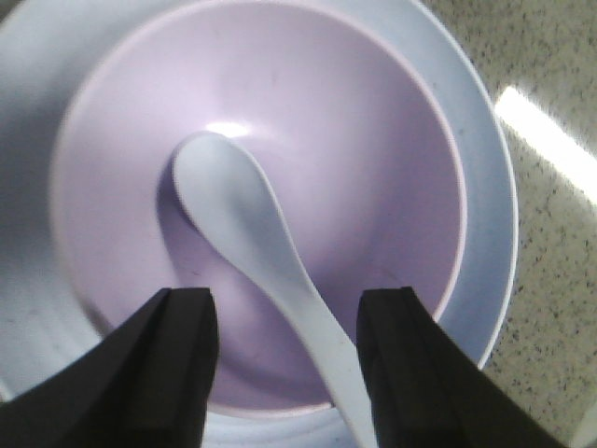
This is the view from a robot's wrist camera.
Which one's nearer, the plate at x=486, y=216 or the point at x=191, y=375?
Answer: the point at x=191, y=375
Figure out whether the speckled grey table at x=560, y=56 or the spoon at x=237, y=205 is nearer the camera.
Answer: the spoon
Report the point-to-point distance between the spoon at x=237, y=205 and the point at x=338, y=131.
Answer: 5.5 cm
